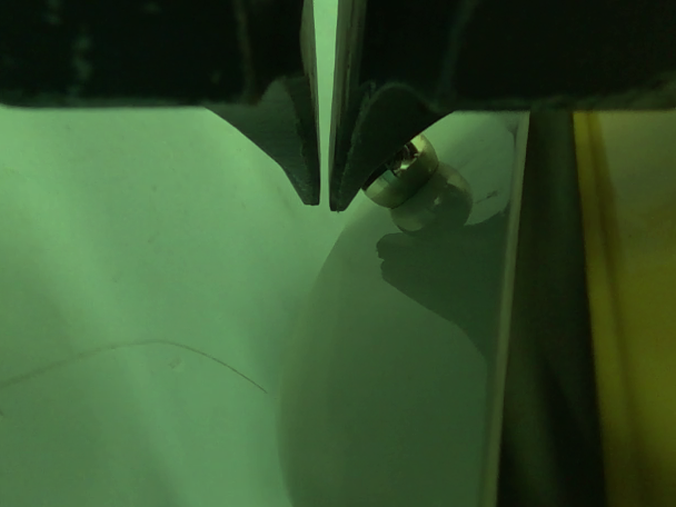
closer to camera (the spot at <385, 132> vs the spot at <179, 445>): the spot at <385, 132>
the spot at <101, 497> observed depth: 0.105 metres
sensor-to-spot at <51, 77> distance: 0.032 metres
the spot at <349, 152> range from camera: 0.098 metres
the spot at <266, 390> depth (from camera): 0.145 metres
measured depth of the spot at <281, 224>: 0.182 metres
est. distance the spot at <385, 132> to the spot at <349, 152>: 0.013 metres
